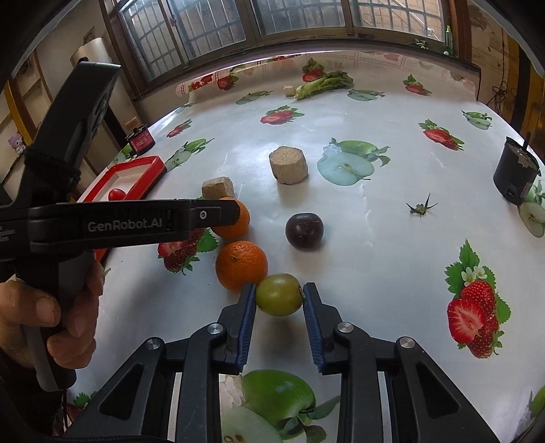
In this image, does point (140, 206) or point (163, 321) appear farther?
point (163, 321)

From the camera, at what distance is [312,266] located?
0.485 ft

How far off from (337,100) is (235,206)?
1.053 feet

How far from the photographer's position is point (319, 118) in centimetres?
28.4

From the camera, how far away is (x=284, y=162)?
184mm

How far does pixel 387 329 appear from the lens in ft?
0.360

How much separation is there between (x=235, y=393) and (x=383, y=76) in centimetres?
63.2

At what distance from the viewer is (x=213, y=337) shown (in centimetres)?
6.8

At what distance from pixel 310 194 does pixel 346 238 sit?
0.058 metres

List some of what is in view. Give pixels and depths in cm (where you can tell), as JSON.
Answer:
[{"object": "round cork block", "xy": [289, 164], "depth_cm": 18.3}, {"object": "green plum", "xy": [279, 294], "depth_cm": 10.8}, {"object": "table", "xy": [374, 238], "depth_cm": 15.0}, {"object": "dark plum", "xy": [304, 231], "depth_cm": 14.4}, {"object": "black pot", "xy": [515, 175]}, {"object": "smaller block", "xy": [218, 186], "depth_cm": 19.4}]

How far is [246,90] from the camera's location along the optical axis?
0.481m

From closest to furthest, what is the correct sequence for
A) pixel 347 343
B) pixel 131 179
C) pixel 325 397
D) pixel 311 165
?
1. pixel 347 343
2. pixel 325 397
3. pixel 311 165
4. pixel 131 179

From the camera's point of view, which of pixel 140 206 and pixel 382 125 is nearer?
pixel 140 206

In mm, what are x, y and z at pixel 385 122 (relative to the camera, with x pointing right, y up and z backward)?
(161, 169, -252)

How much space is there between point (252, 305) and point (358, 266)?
8.1 centimetres

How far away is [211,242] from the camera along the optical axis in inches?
7.14

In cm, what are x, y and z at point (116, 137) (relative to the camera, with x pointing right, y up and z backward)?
(-148.8, 89.5, -134.4)

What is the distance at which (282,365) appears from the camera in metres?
0.112
